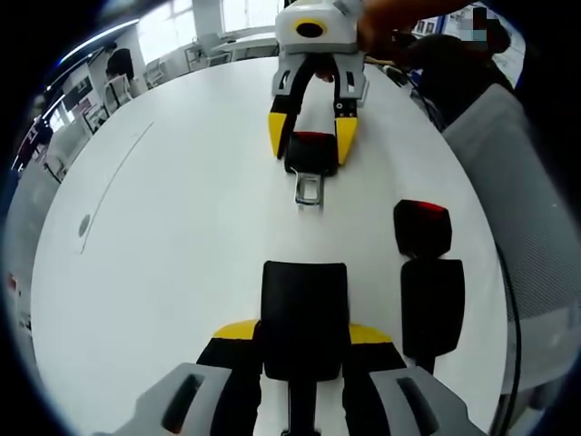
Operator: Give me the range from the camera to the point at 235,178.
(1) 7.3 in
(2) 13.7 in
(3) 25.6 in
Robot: 1
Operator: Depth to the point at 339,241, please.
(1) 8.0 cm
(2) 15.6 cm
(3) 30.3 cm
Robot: 2
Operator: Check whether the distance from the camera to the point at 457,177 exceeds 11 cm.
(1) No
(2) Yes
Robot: 2
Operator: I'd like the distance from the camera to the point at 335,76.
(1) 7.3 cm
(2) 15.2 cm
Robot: 2
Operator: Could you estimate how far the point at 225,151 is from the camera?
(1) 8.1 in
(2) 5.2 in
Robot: 1
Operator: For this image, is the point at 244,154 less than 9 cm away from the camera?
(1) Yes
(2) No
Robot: 2
